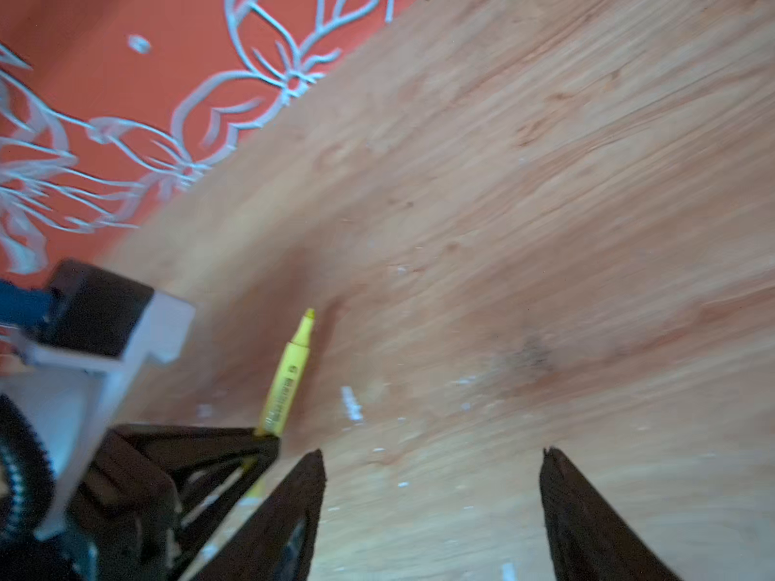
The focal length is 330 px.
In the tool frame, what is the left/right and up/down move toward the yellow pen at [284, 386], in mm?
In the gripper's own frame, pointing the fingers straight at the yellow pen at [284, 386] calls for a shift of 100 millimetres to the left and 74 millimetres down.
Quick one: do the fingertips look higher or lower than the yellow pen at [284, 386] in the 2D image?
In the 2D image, the fingertips appear lower than the yellow pen at [284, 386].
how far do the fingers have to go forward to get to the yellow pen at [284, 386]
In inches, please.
Along the gripper's pointing direction, the yellow pen at [284, 386] lies ahead of the fingertips by 4.3 inches.
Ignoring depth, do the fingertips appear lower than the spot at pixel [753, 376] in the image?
Yes.
